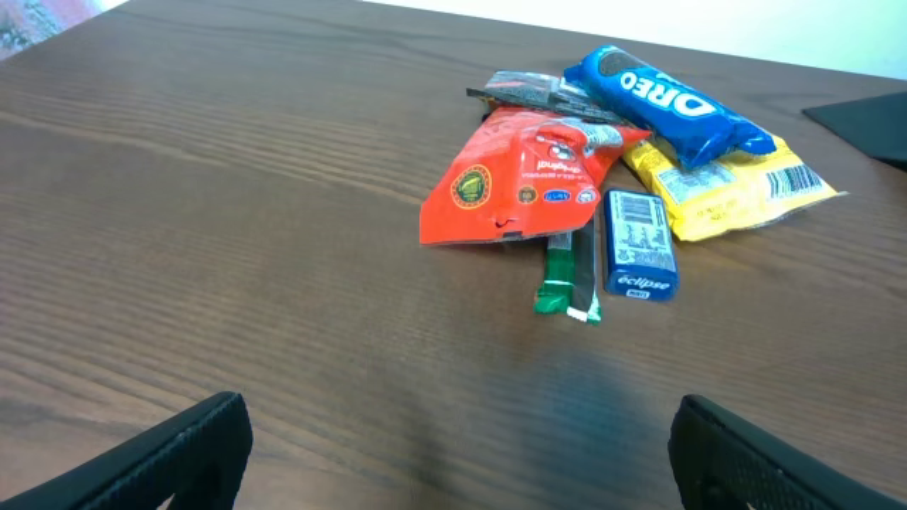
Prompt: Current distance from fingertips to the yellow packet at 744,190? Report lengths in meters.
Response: 0.287

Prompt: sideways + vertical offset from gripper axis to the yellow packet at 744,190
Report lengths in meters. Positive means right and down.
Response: (0.187, 0.020)

